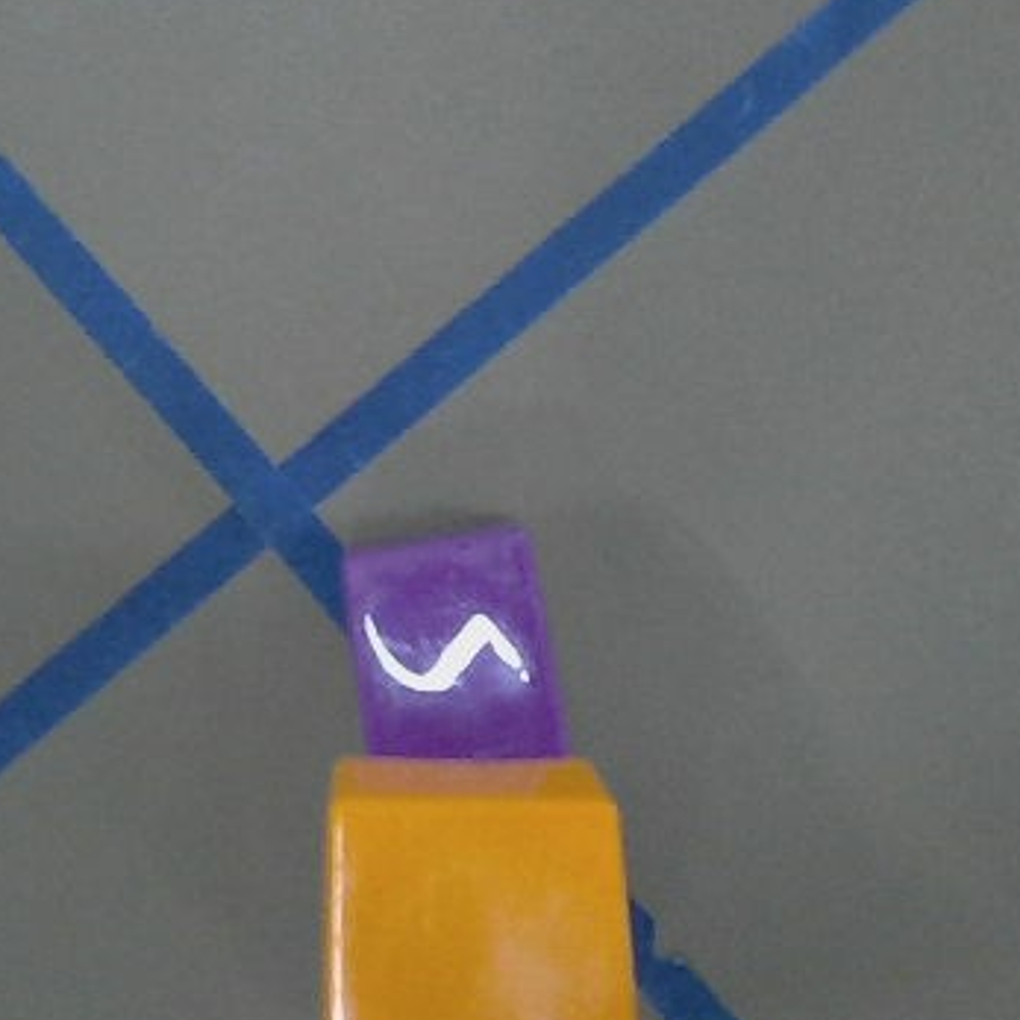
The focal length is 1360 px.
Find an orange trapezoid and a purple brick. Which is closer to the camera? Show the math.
Orange trapezoid: at (474, 936), depth ≈ 15.1 cm
Purple brick: at (451, 639), depth ≈ 21.5 cm
Compare the depths: 15.1 < 21.5
Closer: orange trapezoid
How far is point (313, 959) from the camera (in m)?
0.24
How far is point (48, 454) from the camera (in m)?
0.24
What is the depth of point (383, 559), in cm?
22.0
